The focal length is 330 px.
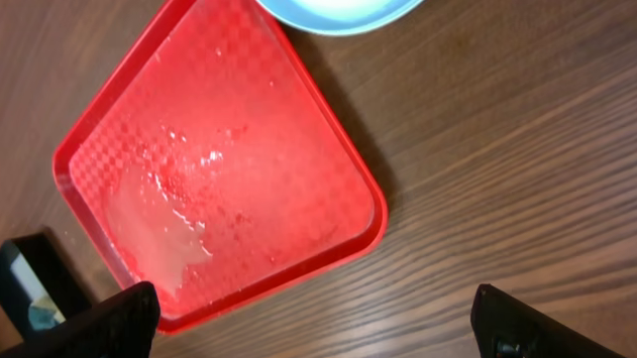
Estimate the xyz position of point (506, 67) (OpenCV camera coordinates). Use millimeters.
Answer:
(132, -79, 230)

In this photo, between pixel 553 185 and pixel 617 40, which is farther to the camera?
pixel 553 185

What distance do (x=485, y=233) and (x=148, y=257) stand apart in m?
0.406

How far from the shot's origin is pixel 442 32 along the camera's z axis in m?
0.240

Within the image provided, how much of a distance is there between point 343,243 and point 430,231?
81 mm

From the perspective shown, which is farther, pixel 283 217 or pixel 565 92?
pixel 283 217

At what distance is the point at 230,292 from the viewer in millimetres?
392

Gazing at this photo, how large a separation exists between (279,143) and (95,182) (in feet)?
0.977

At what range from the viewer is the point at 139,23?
1.134 feet

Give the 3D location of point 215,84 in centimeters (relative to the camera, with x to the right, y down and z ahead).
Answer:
(-10.3, -9.5, 32.5)

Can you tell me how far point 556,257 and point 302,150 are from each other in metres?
0.222

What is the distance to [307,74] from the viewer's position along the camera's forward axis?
10.84 inches

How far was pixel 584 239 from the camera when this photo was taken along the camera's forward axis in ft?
0.785

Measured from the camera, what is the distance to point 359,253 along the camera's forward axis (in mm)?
302

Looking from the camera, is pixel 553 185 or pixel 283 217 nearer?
pixel 553 185

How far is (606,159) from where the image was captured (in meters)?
0.222

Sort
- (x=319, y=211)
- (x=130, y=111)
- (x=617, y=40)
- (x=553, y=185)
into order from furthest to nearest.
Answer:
(x=130, y=111) → (x=319, y=211) → (x=553, y=185) → (x=617, y=40)

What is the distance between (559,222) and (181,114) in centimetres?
36.0

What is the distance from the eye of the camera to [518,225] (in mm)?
254

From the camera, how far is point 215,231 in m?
0.376

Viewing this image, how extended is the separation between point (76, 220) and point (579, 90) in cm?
61.4

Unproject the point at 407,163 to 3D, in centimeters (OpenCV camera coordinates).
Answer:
(7.4, -1.3, 27.4)

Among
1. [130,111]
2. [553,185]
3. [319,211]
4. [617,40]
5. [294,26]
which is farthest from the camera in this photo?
[130,111]
